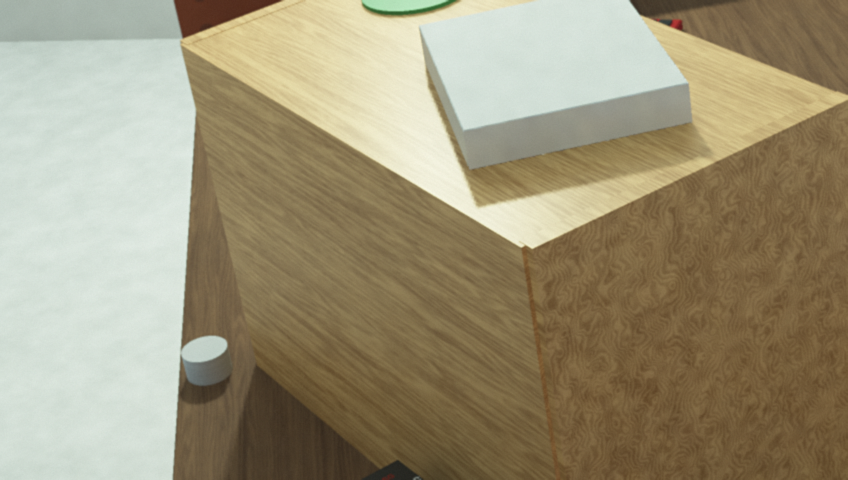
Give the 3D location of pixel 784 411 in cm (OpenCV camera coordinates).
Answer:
(26.8, 12.8, 137.4)

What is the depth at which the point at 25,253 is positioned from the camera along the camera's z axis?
355.0cm

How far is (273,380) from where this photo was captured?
5.617 ft

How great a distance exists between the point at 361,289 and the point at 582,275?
27.8cm

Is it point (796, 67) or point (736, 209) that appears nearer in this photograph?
point (736, 209)

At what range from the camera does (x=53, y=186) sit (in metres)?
3.789

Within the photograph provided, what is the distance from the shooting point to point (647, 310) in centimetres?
125.9

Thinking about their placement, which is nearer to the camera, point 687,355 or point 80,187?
point 687,355

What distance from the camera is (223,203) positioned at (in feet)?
5.390

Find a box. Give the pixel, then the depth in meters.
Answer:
[551, 78], 1.327 meters

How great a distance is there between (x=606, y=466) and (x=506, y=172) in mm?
217

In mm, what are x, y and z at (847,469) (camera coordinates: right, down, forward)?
(330, 179, 1439)

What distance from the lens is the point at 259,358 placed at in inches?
67.95

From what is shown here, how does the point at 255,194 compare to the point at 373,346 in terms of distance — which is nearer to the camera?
the point at 373,346

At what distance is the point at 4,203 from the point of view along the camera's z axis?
3755 mm

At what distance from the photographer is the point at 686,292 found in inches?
50.13

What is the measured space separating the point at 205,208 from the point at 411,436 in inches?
25.06

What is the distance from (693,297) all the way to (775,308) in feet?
0.274
